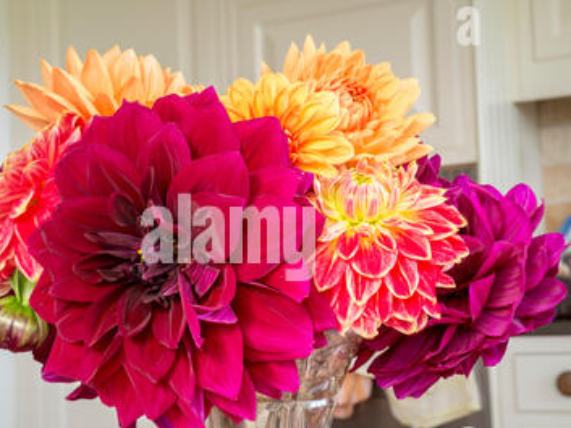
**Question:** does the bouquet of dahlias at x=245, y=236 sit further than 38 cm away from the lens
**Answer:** Yes

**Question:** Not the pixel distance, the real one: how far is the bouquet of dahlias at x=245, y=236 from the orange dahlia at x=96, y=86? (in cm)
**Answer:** approx 20.2 cm

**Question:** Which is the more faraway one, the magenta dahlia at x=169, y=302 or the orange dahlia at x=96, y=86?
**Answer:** Probably the orange dahlia.

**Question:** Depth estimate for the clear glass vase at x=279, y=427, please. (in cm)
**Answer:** 83.0 cm, roughly.

